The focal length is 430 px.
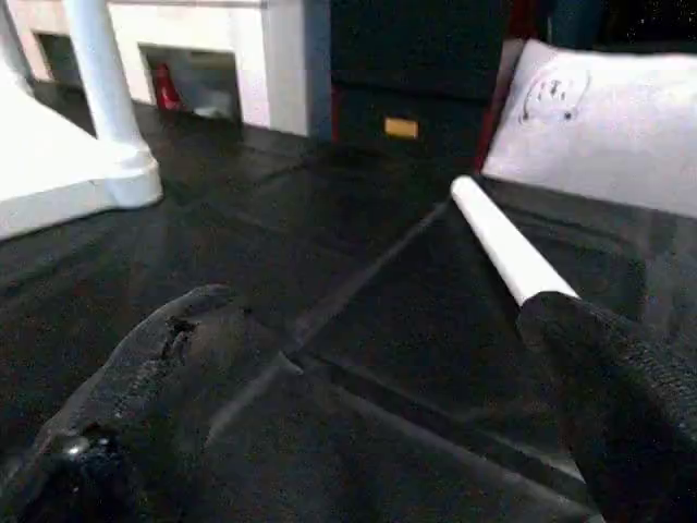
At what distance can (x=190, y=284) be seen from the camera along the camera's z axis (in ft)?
1.074

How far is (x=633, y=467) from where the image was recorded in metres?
0.067

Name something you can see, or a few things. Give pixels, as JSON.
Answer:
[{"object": "loose leg", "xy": [506, 245]}]

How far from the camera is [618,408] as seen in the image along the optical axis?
7.1 centimetres

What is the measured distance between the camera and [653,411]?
2.51 inches

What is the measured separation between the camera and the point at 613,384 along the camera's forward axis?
0.235ft

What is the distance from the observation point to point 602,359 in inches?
2.89

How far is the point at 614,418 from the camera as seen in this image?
0.234 ft
